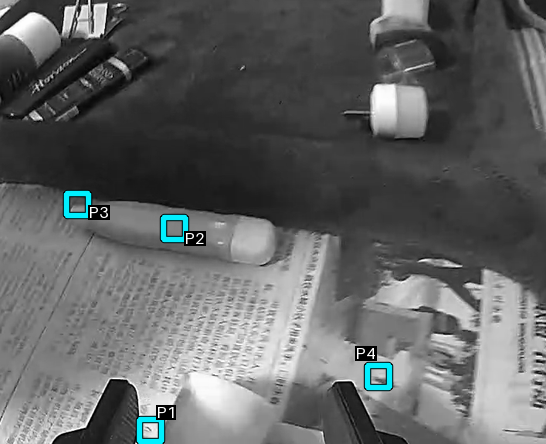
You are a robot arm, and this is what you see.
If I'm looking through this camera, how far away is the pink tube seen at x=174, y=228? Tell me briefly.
About 17.6 centimeters.
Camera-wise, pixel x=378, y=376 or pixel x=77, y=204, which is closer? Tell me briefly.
The closer one is pixel x=378, y=376.
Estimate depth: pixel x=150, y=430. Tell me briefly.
14.0 centimeters from the camera.
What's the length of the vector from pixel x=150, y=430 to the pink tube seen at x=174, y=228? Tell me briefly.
About 7.5 centimeters, straight-line.
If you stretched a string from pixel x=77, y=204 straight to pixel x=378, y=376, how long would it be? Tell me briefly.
I get 15.1 centimeters.
